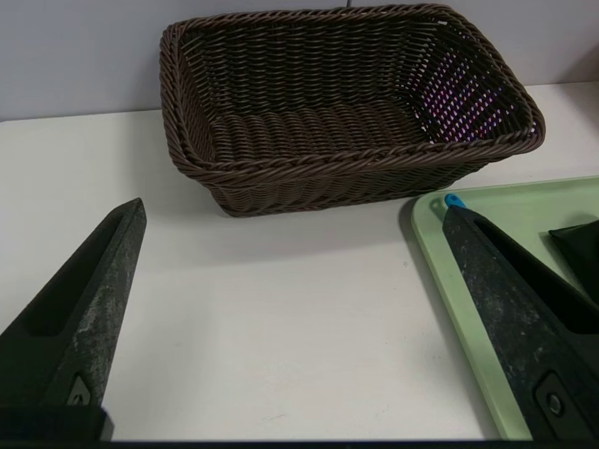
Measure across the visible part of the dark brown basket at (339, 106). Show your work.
Actual size ≈ 29.5 cm
Opposite edges: (164, 122), (522, 88)
Size in pixels = √((522 - 164)² + (122 - 88)²) = 360 px
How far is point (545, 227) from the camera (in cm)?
37.4
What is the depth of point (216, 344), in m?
0.309
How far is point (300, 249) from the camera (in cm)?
36.0
